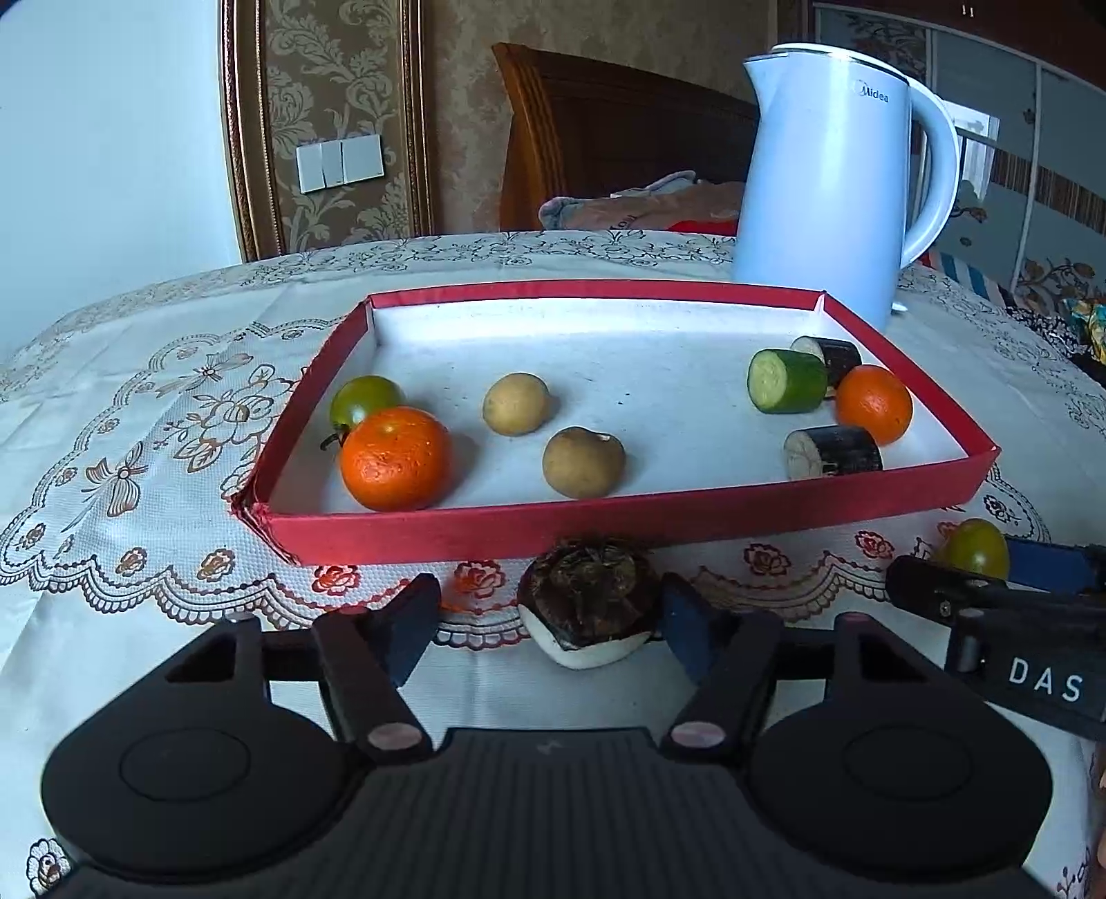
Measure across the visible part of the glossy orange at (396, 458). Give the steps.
Actual span ≈ 4.2 cm
Opposite edges: (338, 462), (450, 455)
Apparent span = √((450 - 338)² + (462 - 455)²) = 112 px
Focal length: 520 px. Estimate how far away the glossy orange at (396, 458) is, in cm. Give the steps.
Distance from the camera = focal length × actual span / apparent span = 520 × 4.2 / 112 = 19.5 cm
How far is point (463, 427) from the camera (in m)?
0.241
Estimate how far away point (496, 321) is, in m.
0.311
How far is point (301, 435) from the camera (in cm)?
20.5
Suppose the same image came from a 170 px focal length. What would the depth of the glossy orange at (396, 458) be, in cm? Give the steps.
Distance from the camera = focal length × actual span / apparent span = 170 × 4.2 / 112 = 6.4 cm
